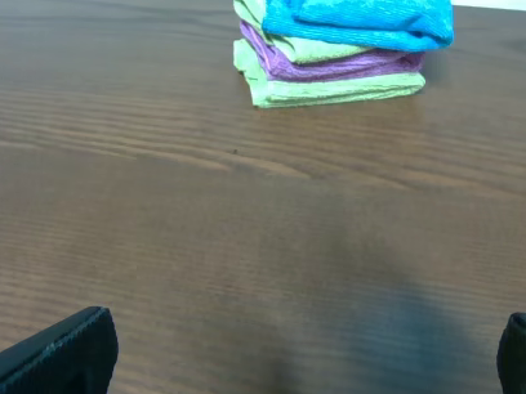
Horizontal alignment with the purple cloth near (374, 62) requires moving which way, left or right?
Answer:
right
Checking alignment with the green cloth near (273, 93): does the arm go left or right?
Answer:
left
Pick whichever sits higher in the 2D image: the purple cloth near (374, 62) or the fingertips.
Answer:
the purple cloth near (374, 62)
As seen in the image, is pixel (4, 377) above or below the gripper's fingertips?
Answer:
below
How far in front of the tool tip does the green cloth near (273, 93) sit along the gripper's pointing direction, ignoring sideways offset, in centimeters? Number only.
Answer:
28.4
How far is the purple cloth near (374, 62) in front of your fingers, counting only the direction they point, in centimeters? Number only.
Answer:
29.8
